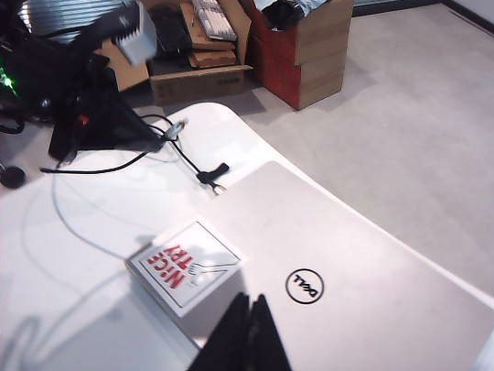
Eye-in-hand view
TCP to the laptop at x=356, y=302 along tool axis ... 21.8 cm
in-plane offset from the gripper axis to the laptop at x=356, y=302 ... Right: 7.0 cm; down: 27.0 cm
